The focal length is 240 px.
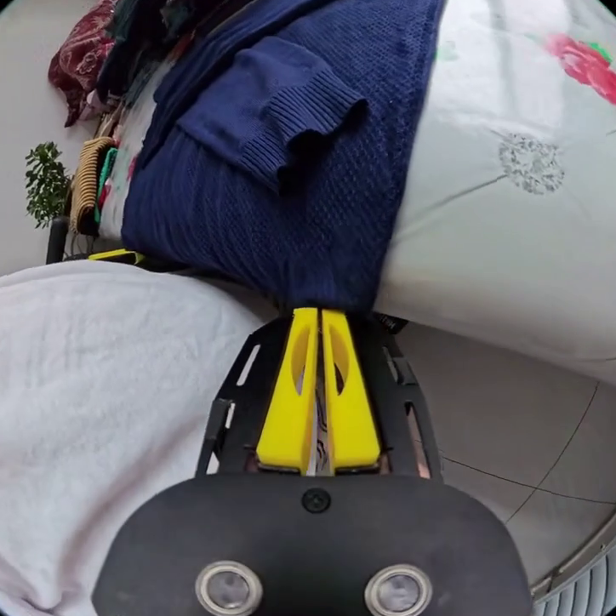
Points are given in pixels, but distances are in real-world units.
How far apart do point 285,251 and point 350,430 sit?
4.99 inches

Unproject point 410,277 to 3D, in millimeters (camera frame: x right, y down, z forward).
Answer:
(57, -17, 126)

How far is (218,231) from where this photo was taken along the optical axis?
0.659 ft

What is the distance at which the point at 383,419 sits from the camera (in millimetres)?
66

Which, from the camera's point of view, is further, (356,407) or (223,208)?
(223,208)

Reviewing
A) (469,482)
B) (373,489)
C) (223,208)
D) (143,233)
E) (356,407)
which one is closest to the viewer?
(373,489)

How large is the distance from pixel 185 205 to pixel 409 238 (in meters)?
0.237

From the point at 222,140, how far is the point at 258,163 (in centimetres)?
7.9

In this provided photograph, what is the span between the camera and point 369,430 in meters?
0.063

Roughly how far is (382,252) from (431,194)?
0.134 ft

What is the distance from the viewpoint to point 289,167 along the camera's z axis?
14.4 centimetres

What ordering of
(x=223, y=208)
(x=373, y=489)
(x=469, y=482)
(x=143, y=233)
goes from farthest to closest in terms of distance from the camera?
(x=469, y=482), (x=143, y=233), (x=223, y=208), (x=373, y=489)

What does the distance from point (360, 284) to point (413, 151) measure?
0.265 ft

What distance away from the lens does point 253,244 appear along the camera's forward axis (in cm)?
17.9

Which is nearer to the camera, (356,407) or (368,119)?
(356,407)

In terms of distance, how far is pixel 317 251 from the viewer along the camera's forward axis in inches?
5.71

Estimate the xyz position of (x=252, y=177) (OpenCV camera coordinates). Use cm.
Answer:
(-4.3, -10.1, 16.7)

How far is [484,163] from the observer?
87mm

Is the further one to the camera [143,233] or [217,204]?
[143,233]

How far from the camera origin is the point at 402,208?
0.380ft

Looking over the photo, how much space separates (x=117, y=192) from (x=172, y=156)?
0.468m

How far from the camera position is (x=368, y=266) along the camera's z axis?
12.6 cm

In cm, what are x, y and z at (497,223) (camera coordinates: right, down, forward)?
(9.1, -4.1, 9.0)
